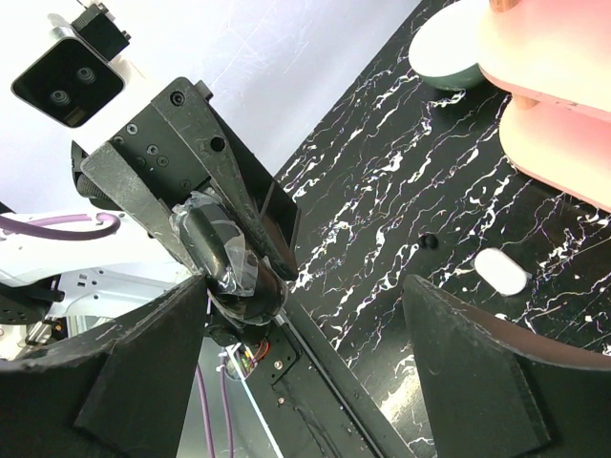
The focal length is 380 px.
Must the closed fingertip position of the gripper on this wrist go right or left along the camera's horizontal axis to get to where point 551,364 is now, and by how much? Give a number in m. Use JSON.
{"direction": "right", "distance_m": 0.041}

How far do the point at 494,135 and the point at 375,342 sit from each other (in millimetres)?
358

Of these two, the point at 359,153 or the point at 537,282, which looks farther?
the point at 359,153

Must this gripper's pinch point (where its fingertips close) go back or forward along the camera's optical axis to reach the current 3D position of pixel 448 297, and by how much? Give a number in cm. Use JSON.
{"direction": "back", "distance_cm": 3.4}

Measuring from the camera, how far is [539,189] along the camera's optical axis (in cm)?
49.3

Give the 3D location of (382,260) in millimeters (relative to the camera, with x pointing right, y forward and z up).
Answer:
(115, 590, -44)

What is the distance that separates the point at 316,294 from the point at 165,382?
54.3cm

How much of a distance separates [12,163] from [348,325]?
2.008ft

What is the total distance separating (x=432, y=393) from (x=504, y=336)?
0.135 ft

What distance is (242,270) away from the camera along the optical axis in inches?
5.57

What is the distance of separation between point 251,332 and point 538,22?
0.558 m

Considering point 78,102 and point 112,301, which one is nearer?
point 78,102

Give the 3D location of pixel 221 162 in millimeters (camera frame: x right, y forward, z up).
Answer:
(-44, 187, 35)

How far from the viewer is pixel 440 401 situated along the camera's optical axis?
0.107 m

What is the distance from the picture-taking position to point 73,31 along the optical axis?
17.8 centimetres

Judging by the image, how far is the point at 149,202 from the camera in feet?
0.625

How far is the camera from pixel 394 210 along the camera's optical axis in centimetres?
61.3

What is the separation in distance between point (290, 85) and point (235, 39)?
14.7cm

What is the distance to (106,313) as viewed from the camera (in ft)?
1.546

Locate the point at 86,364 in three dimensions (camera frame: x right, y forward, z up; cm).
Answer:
(-4.1, 6.8, -2.4)

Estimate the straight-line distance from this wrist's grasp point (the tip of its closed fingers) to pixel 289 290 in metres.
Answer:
0.535

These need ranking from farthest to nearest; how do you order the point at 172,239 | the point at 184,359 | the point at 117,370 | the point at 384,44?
the point at 384,44 > the point at 172,239 > the point at 184,359 > the point at 117,370

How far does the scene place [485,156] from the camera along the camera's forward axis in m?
0.557

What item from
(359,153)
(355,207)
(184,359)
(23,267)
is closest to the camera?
(184,359)

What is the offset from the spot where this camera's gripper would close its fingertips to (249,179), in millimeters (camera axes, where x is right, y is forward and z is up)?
(-32, 65, 50)

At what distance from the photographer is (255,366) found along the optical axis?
2.129ft

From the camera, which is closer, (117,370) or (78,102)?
(117,370)
